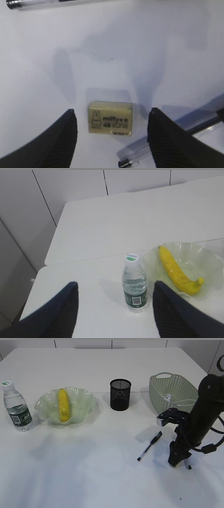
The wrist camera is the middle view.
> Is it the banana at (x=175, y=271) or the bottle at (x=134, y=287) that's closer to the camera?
the bottle
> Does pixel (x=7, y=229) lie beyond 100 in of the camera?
nope
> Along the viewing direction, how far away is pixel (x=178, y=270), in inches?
19.6 in
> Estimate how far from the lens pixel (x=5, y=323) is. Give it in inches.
45.4 in
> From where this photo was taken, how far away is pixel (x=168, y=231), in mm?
693 mm
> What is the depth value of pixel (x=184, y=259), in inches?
21.8 in
